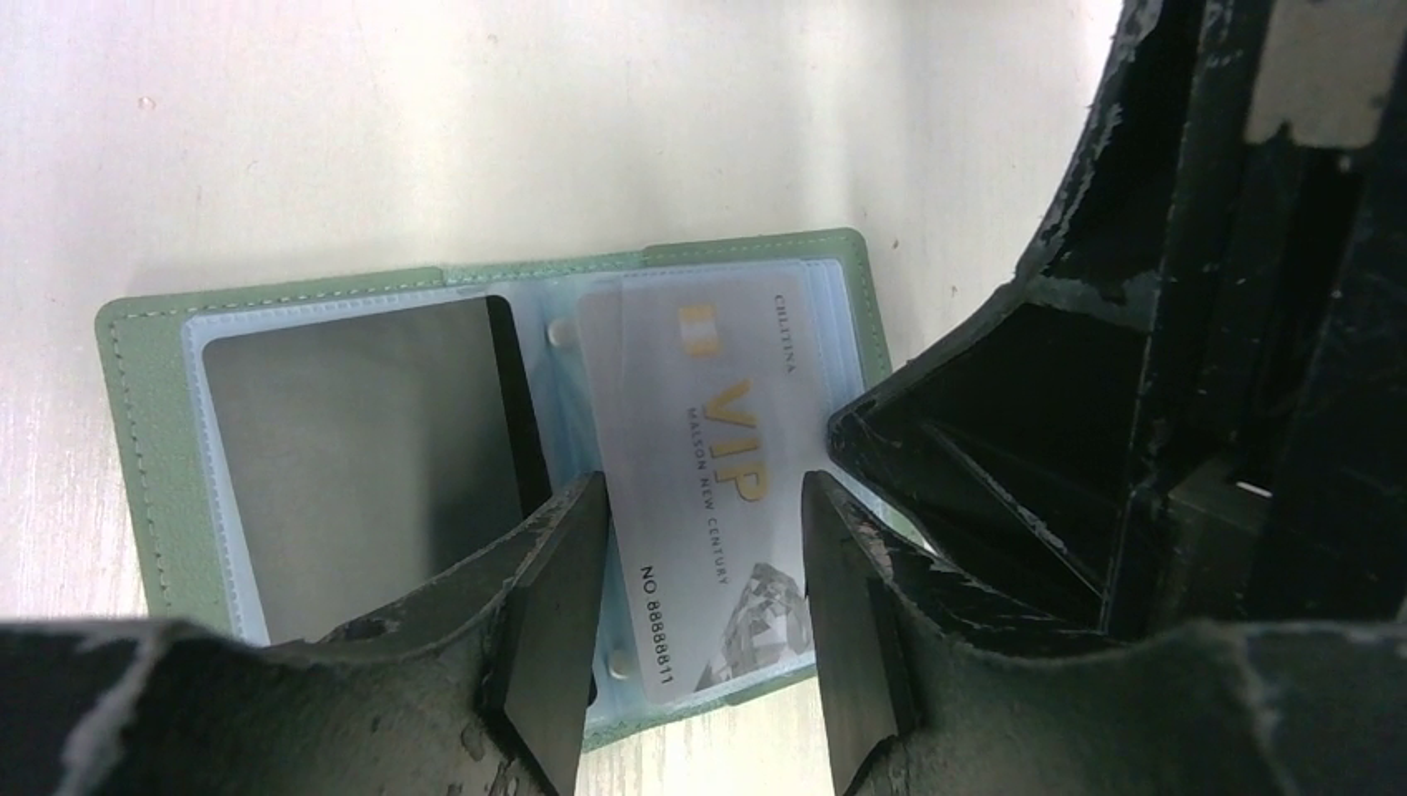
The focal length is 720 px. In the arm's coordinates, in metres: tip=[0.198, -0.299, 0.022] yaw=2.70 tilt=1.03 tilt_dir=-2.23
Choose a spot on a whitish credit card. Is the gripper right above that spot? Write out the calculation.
Whitish credit card: pixel (701, 355)
Where the gripper would land: (700, 489)
Gap right in the picture ≈ 0.000 m
Gap up in the picture ≈ 0.029 m
Picture right, in the arm's axes = (cos(yaw), sin(yaw)) = (cos(2.70), sin(2.70)) = (-0.904, 0.427)
Picture up, in the arm's axes = (-sin(yaw), cos(yaw)) = (-0.427, -0.904)
Move = gap right * picture right + gap up * picture up = 0.000 * (-0.904, 0.427) + 0.029 * (-0.427, -0.904) = (-0.012, -0.026) m
Goal = tip + move = (0.198, -0.299) + (-0.012, -0.026) = (0.186, -0.325) m
Distance to move = sqrt((-0.012)^2 + (-0.026)^2) = 0.029 m
Lined up (within 0.02 m)? 0.029 >= 0.02, so no
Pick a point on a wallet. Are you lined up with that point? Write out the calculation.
Wallet: pixel (359, 415)
Where the gripper would land: (700, 489)
Gap right in the picture ≈ -0.067 m
Gap up in the picture ≈ 0.015 m
Picture right, in the arm's axes = (cos(yaw), sin(yaw)) = (cos(2.70), sin(2.70)) = (-0.904, 0.427)
Picture up, in the arm's axes = (-sin(yaw), cos(yaw)) = (-0.427, -0.904)
Move = gap right * picture right + gap up * picture up = -0.067 * (-0.904, 0.427) + 0.015 * (-0.427, -0.904) = (0.054, -0.042) m
Goal = tip + move = (0.198, -0.299) + (0.054, -0.042) = (0.252, -0.341) m
Distance to move = sqrt(0.054^2 + (-0.042)^2) = 0.068 m
Lined up (within 0.02 m)? 0.068 >= 0.02, so no
